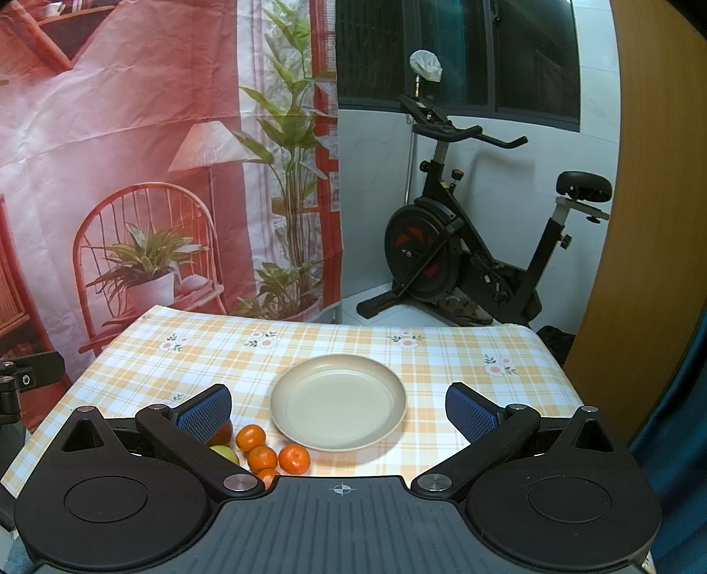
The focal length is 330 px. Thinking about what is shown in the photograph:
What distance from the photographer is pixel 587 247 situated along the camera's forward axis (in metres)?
1.06

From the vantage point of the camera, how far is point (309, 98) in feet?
2.95

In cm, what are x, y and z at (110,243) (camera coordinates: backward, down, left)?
(-64.1, -15.6, 54.7)

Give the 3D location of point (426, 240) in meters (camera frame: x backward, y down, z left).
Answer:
(-1.435, -0.309, -0.395)

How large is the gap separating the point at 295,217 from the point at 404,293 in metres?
0.82

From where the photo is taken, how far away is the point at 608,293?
1.998 ft

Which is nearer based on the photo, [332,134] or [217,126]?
[217,126]

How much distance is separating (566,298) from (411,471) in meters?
1.27

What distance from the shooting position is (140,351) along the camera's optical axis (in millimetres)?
590

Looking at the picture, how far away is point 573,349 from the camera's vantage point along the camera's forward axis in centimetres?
73.4

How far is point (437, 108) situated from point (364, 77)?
52.5 cm

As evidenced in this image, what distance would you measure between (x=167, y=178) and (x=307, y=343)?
1.770 feet

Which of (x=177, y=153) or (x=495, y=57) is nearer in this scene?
(x=177, y=153)

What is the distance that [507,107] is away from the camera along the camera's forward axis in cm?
123.8

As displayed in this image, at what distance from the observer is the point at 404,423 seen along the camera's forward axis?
44.0 cm

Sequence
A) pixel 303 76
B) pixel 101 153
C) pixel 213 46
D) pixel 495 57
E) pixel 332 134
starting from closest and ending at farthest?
pixel 101 153 < pixel 213 46 < pixel 303 76 < pixel 332 134 < pixel 495 57

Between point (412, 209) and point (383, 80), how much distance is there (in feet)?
2.88

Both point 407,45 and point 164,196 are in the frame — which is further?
point 407,45

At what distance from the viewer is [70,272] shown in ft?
1.91

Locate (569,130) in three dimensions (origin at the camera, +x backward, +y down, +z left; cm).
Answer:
(-94.9, -72.7, -94.0)

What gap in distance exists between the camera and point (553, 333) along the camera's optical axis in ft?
4.18

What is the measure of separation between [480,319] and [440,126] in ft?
3.01

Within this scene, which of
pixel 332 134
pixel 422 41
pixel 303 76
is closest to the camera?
pixel 303 76
